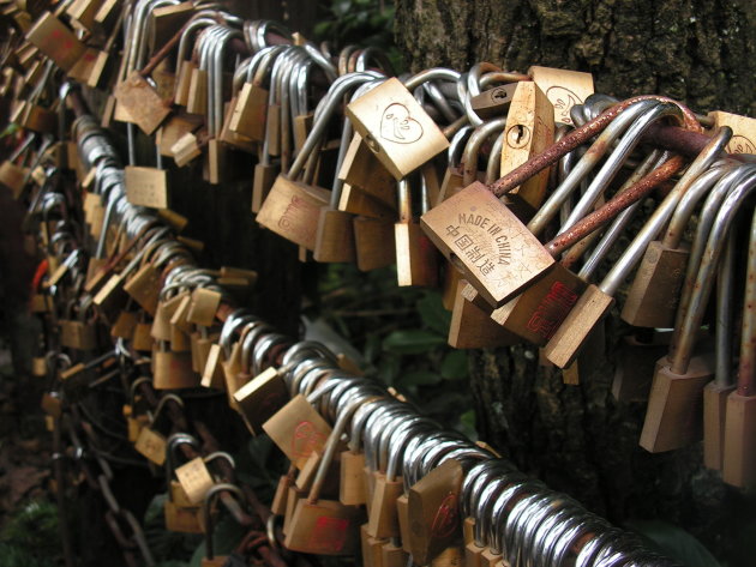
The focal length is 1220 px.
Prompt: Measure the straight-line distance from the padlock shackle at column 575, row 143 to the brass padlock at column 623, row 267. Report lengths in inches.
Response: Estimated: 2.0in.

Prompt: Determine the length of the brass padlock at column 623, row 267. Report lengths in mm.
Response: My estimate is 104mm.

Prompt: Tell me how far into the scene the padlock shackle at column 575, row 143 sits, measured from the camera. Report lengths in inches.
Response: The camera is 17.8in from the padlock shackle at column 575, row 143.

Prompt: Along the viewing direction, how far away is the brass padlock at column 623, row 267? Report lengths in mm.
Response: 442mm from the camera.

